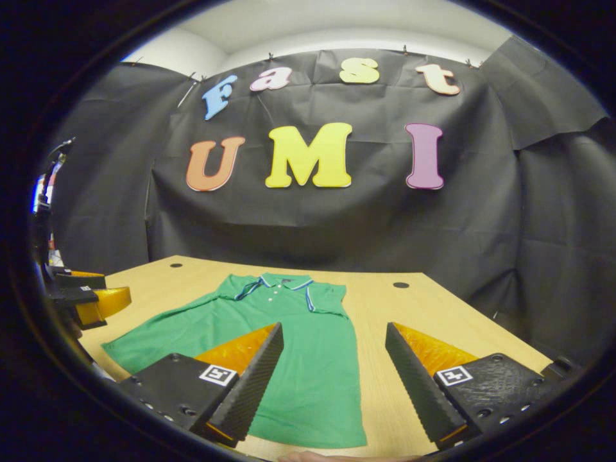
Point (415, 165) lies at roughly sixty-six centimetres from the camera.
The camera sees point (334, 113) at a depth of seventy-five centimetres.
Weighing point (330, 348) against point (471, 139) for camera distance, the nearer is point (330, 348).
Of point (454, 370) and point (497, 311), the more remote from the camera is point (497, 311).
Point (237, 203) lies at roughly eighty-three centimetres from the camera.
